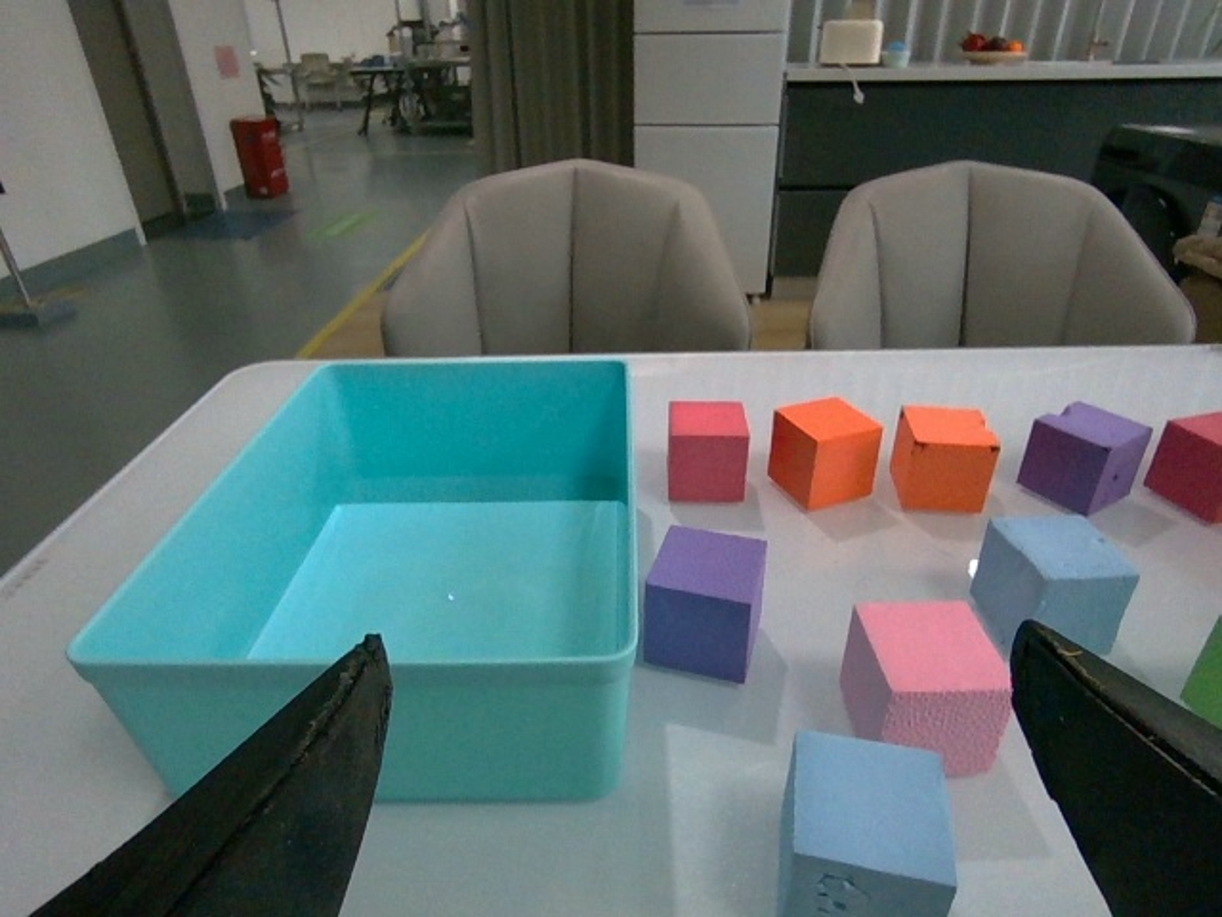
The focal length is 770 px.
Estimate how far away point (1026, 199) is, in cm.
101.0
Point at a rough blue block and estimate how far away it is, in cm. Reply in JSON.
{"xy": [1051, 568], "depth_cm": 41.6}
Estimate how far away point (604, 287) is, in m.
1.044
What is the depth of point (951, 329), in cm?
105.6
